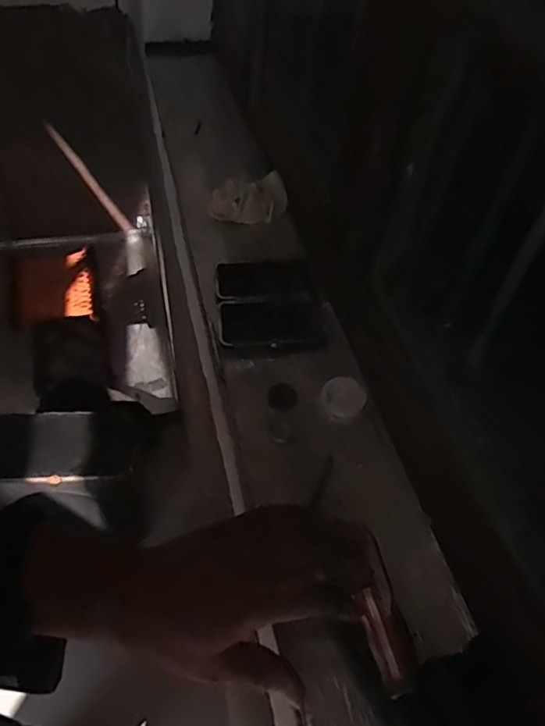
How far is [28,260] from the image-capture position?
5.261 ft

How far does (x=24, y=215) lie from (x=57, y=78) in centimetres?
49.5

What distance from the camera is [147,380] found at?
67.80 inches

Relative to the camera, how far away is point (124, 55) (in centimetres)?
135.3

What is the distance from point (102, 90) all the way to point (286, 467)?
49.51 inches

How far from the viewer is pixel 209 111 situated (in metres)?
0.916

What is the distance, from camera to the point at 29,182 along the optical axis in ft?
4.832

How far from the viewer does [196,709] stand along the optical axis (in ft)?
3.708

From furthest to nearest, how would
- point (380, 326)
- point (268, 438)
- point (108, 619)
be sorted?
point (380, 326)
point (268, 438)
point (108, 619)

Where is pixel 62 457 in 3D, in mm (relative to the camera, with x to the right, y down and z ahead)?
(-439, 198, 1120)

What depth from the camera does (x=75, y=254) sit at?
5.304ft

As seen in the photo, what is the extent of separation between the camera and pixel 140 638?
0.326m

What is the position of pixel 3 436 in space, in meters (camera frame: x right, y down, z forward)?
(-0.567, 0.156, 1.133)

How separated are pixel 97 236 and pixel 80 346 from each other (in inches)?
17.80

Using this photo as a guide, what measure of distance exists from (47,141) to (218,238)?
0.933m

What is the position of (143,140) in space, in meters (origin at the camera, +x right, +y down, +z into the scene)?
(-0.403, -0.693, 1.676)

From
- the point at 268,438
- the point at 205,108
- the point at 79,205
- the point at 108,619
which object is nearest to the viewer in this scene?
the point at 108,619

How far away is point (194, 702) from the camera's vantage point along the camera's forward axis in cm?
113.5

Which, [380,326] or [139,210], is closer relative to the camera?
[380,326]

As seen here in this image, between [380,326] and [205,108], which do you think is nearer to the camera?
[380,326]

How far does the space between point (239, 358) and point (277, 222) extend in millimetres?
264

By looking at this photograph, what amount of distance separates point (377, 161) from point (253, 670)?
556 millimetres

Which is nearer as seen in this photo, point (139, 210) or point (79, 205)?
point (79, 205)
